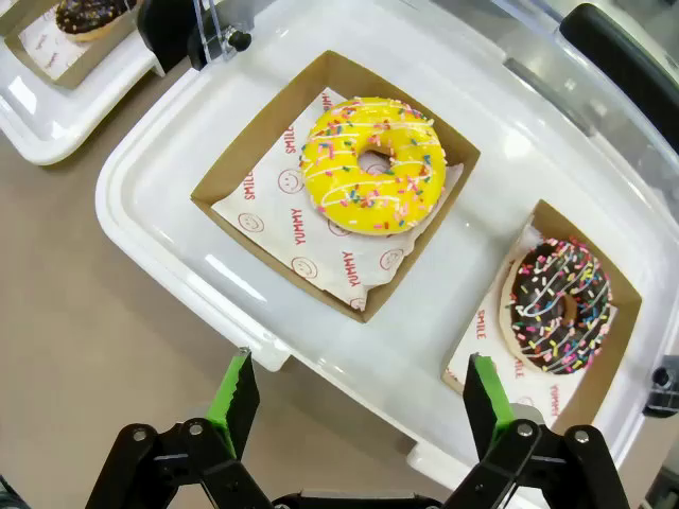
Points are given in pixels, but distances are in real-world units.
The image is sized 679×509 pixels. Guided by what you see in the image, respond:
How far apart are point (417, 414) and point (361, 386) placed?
0.044 metres

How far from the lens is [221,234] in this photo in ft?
0.808

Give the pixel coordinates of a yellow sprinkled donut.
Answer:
[373, 163]

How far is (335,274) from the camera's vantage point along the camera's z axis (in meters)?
0.250

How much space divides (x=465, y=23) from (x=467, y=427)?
32.3cm

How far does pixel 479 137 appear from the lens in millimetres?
280

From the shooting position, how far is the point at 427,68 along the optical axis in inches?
11.18

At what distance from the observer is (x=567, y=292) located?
23.2cm

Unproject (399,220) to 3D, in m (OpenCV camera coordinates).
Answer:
(0.033, -0.025, 0.228)

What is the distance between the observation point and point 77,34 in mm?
237

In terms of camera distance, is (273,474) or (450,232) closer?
(273,474)

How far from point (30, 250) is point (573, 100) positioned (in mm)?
466

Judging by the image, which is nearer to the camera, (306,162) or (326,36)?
(306,162)

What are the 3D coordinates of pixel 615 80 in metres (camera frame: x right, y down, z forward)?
(0.076, -0.051, 0.081)

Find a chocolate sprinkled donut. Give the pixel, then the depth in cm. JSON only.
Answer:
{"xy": [559, 305], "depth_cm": 22.5}

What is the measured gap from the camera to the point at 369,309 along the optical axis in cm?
22.0

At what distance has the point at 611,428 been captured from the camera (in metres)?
0.252

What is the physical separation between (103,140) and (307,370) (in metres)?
0.234
